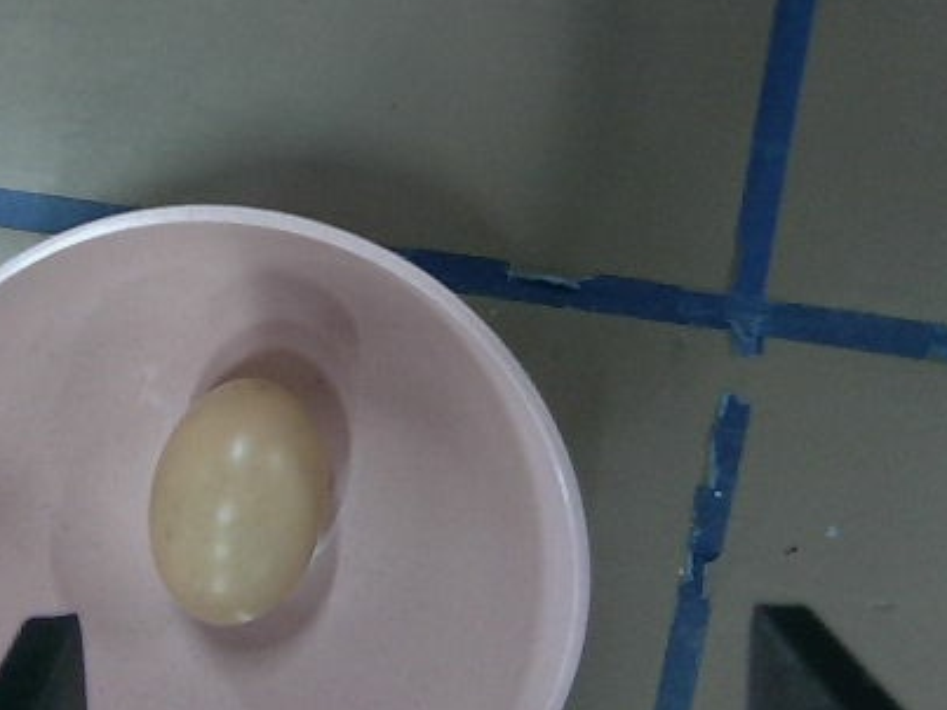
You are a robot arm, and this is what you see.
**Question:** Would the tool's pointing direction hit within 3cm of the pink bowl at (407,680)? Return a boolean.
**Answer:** False

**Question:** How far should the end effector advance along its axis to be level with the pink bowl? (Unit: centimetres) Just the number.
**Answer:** 9.1

